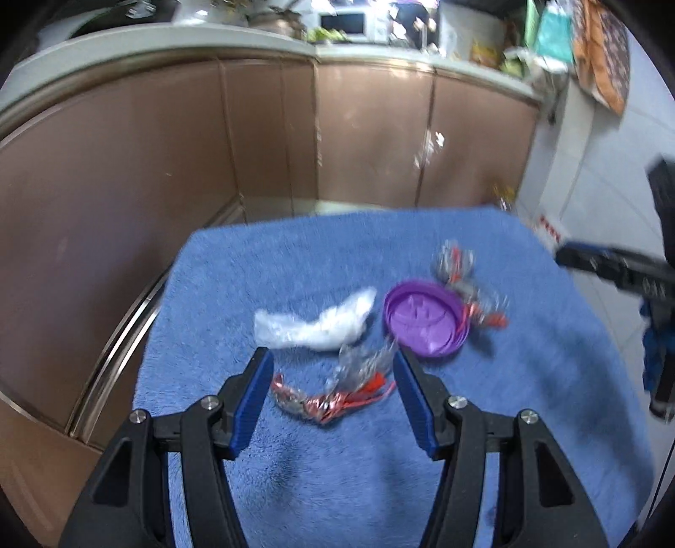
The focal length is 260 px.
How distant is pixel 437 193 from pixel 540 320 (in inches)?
35.55

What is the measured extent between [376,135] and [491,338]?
931 mm

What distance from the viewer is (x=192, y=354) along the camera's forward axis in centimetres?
21.8

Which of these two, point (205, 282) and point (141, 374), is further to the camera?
point (205, 282)

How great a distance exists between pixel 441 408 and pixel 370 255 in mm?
255

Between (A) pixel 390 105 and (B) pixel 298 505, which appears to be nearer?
(B) pixel 298 505

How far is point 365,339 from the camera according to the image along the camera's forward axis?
0.237 metres

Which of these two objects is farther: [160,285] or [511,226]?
[511,226]

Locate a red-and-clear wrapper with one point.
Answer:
[333,394]

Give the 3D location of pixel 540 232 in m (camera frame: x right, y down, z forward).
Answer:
(0.728, -0.184, 0.690)

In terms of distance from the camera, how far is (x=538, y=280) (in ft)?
0.955

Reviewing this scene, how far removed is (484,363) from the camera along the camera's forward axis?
213 millimetres

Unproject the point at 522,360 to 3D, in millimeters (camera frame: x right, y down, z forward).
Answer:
(196, 80, 211)

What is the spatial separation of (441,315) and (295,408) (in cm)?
16.7

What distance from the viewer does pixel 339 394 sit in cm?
17.8

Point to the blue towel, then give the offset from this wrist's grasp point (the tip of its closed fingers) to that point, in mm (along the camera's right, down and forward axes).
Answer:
[359,471], offset (18, 104, 23)

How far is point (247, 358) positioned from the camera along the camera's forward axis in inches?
8.65

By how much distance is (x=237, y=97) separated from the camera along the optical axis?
1.372 ft

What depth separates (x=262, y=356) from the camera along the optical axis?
105mm
